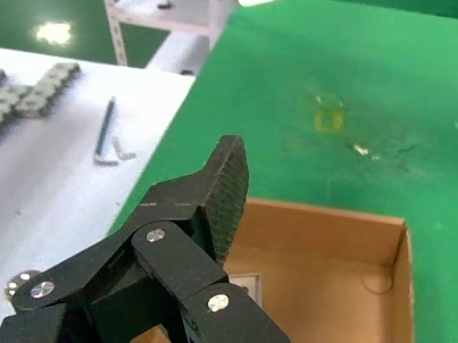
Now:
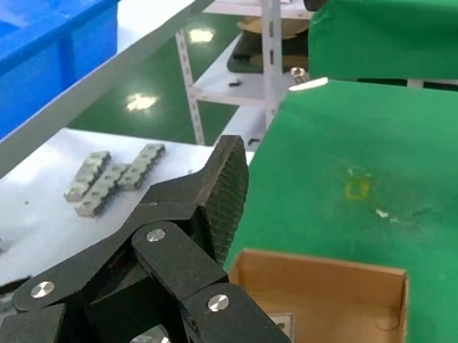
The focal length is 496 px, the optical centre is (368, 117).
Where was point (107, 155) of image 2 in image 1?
[1, 73]
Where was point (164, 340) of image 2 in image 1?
hidden
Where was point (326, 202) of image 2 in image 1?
[292, 135]
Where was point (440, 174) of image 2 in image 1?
[425, 106]
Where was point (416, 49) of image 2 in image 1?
out of view
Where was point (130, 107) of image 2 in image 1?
[36, 29]
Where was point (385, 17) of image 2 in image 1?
out of view
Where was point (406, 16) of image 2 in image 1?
out of view
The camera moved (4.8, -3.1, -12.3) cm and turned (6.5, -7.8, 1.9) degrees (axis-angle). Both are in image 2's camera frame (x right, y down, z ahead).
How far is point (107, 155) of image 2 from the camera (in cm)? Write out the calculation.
In image 1: (1, 73)
Lens distortion: too large to triangulate
Depth by eye ≈ 86.9 cm
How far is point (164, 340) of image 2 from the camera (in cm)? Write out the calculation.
In image 1: hidden, so can't triangulate
Depth by eye ≈ 48.0 cm
